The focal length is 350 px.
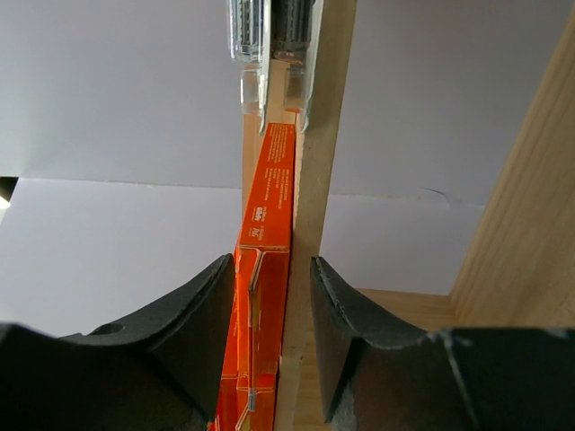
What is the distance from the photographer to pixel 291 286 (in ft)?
0.64

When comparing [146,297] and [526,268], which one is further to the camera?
[146,297]

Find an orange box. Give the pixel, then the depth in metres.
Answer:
[265,270], 0.169 metres

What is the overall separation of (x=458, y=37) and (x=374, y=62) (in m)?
0.10

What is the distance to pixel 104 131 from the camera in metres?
0.56

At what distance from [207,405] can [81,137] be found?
59.1 cm

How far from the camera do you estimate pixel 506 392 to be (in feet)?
0.10

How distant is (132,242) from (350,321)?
0.59 metres

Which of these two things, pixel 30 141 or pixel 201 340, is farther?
pixel 30 141

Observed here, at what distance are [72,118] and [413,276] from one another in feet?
1.97

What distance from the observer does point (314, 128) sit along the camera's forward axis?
0.479 ft

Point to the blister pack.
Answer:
(261, 37)

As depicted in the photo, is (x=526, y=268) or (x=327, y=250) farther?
(x=327, y=250)

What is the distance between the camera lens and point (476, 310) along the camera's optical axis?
0.38 m

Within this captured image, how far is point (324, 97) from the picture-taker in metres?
0.14

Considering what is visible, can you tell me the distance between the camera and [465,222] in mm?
642

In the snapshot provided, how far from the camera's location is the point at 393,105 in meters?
0.49

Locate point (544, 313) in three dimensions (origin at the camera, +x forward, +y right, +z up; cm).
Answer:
(28.5, 21.1, -7.7)

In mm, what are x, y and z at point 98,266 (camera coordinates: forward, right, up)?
(575, -307, -76)
